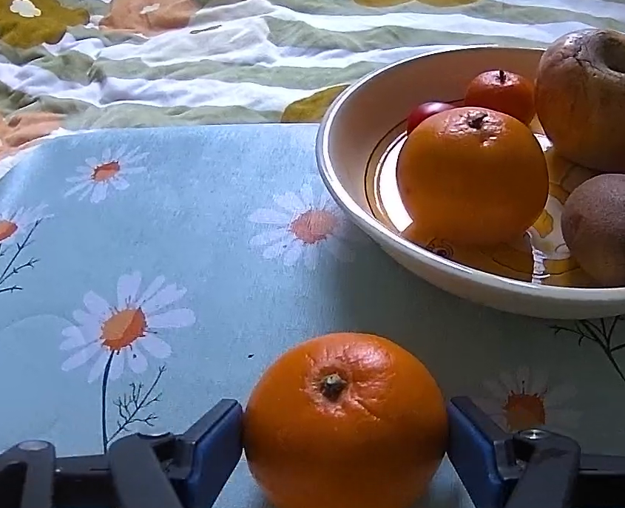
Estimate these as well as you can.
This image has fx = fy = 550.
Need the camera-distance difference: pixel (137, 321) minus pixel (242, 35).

Around -67.9 centimeters

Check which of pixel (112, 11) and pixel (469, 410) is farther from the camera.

Pixel (112, 11)

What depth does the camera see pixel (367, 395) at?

Around 12.7 centimeters

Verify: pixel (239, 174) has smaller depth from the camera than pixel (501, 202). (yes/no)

No

